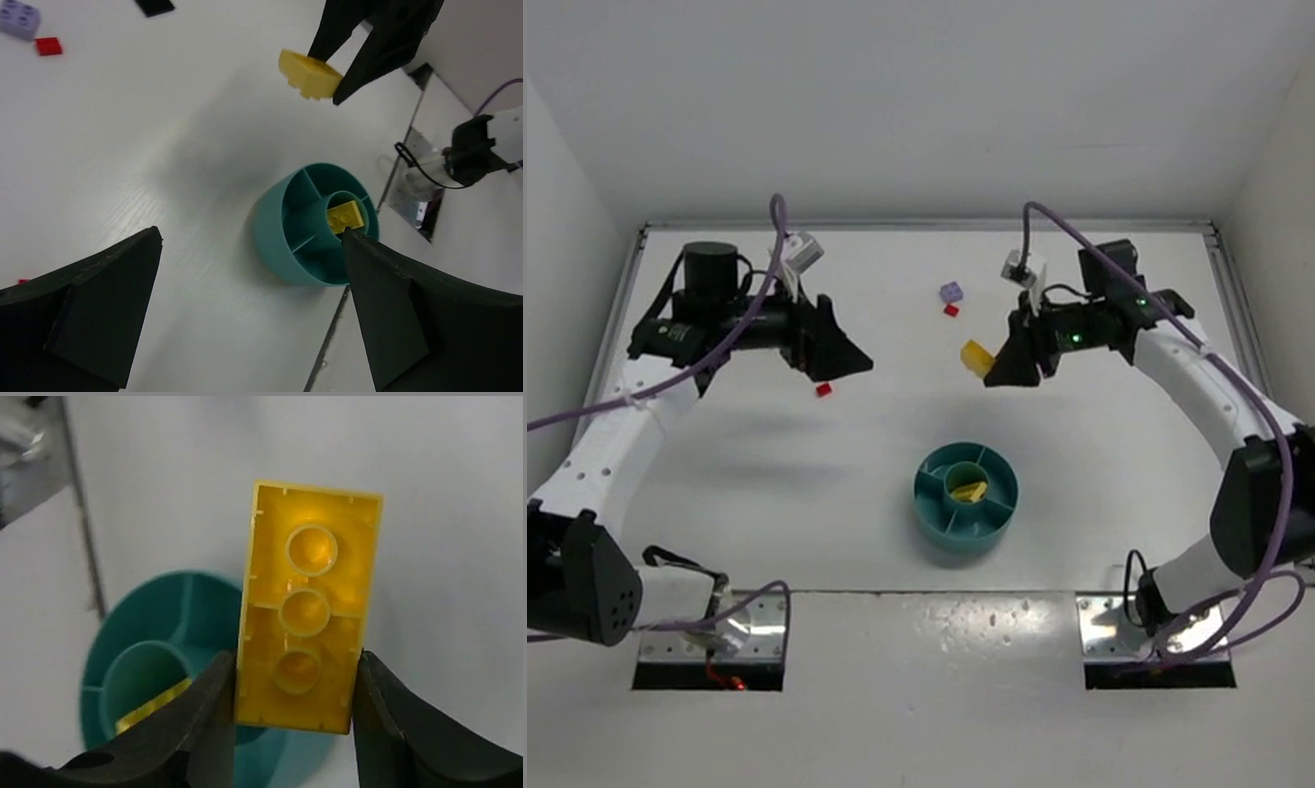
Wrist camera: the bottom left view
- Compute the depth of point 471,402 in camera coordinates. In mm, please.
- 332mm
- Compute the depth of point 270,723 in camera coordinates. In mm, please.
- 134mm
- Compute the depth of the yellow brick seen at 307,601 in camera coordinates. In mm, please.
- 128mm
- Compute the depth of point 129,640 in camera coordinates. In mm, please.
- 350mm
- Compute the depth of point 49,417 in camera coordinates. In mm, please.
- 523mm
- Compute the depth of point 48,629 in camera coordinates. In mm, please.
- 477mm
